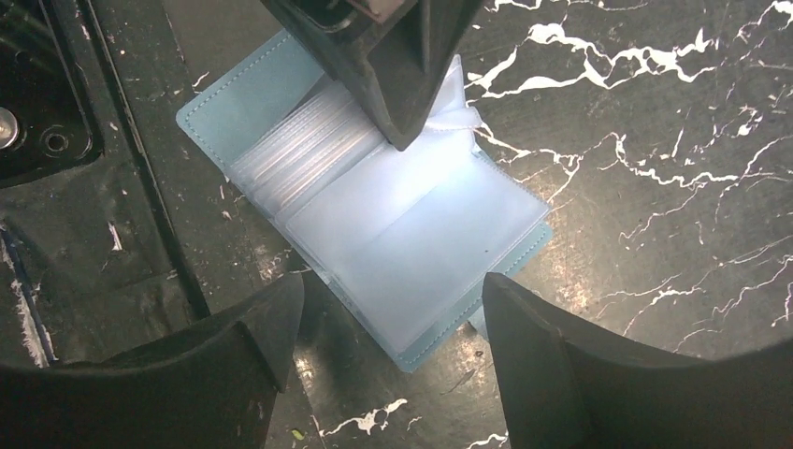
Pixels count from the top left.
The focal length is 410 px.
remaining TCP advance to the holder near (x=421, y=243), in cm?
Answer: Approximately 3.2 cm
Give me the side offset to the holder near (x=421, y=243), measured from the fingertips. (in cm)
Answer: 1.9 cm to the right
